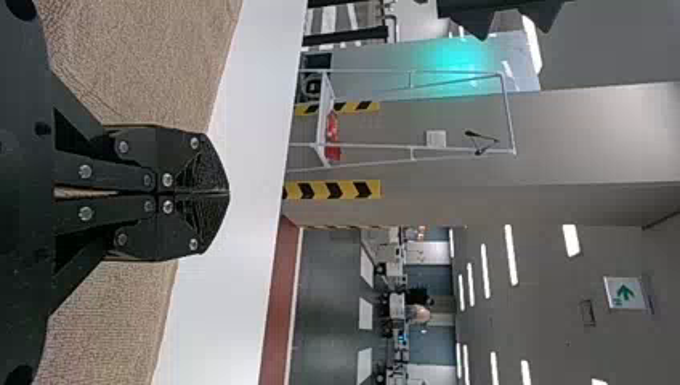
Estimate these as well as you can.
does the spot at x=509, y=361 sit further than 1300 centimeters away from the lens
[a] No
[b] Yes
a
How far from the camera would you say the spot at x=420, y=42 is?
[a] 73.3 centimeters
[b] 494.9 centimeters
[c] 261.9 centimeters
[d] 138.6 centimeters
c
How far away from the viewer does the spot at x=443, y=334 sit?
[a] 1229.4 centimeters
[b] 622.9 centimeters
a
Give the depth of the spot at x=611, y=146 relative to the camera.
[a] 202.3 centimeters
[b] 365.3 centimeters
a
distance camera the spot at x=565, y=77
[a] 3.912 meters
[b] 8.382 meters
a
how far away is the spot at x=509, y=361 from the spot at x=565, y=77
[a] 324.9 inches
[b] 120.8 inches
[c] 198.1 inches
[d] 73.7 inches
c
